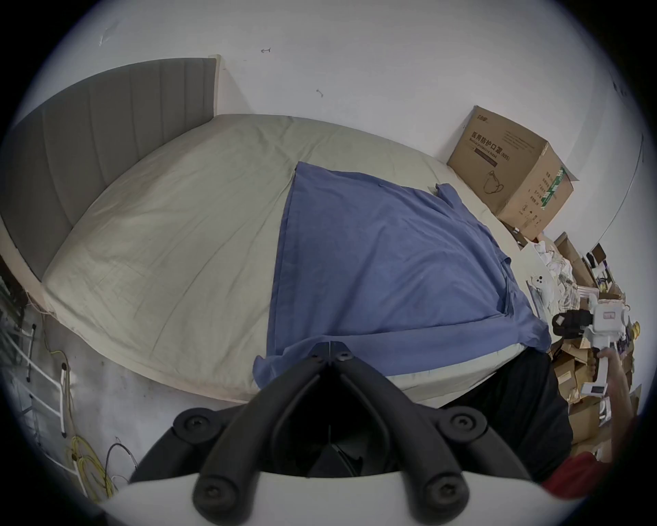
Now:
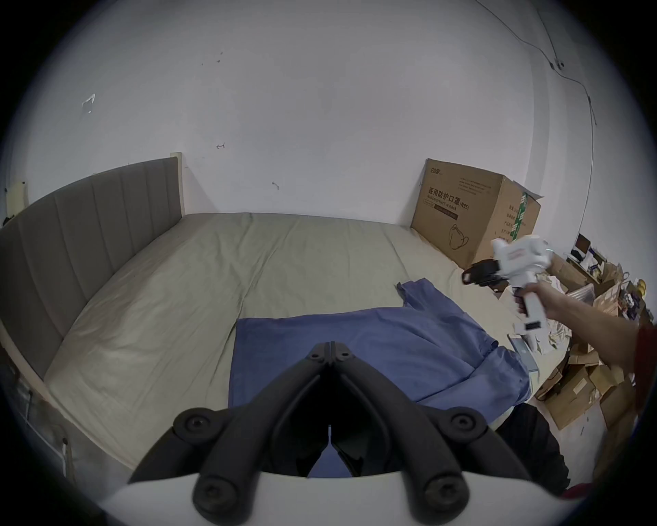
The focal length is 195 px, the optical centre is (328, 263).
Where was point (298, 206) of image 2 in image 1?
[339, 116]
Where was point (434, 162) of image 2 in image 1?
[482, 110]
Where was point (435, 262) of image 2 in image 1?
[469, 197]
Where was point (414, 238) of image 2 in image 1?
[450, 173]
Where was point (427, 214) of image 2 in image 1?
[466, 156]
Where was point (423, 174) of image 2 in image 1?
[469, 118]
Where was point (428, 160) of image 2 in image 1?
[476, 107]
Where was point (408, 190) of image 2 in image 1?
[451, 128]
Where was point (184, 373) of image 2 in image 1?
[223, 227]
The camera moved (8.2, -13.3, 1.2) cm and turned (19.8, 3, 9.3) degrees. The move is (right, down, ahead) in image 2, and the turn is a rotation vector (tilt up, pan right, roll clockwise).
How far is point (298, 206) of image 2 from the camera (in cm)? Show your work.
In image 1: (339, 116)
Lens distortion: too large to triangulate
Depth by eye ~ 110.9 cm
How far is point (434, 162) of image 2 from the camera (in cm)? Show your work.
In image 1: (482, 110)
Lens distortion: too large to triangulate
Depth by eye ~ 100.7 cm
